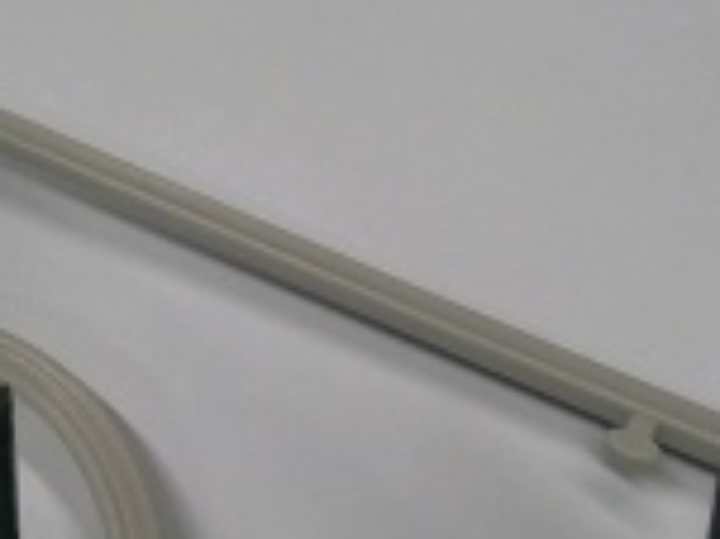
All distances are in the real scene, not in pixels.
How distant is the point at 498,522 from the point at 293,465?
3.9 centimetres

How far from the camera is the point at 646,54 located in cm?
29.1

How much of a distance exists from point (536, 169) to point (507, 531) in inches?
3.99

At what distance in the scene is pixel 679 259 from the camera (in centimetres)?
23.7

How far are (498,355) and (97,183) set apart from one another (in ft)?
0.345

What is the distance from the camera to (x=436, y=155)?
0.261 meters

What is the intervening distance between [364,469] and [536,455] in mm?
33

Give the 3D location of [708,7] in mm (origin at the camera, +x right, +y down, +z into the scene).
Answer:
(96, -72, 309)

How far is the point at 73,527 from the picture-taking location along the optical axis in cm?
18.4

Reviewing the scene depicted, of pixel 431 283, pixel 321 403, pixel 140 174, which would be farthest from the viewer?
pixel 140 174

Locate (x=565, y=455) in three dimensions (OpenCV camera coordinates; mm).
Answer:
(39, 36, 199)

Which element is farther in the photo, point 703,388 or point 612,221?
point 612,221

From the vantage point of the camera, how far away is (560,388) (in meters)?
0.210

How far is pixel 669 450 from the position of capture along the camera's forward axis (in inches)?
7.93

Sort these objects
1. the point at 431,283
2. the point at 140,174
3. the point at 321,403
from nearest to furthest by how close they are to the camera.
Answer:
the point at 321,403 → the point at 431,283 → the point at 140,174

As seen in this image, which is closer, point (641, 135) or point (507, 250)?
point (507, 250)

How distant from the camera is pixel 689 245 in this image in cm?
24.1

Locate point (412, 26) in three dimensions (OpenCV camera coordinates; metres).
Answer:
(0.014, -0.067, 0.299)

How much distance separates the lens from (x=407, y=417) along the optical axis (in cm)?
20.4

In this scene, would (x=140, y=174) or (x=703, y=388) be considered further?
(x=140, y=174)

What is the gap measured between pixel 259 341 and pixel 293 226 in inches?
1.40

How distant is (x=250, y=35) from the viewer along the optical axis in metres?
0.294

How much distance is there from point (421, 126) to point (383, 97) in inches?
0.59
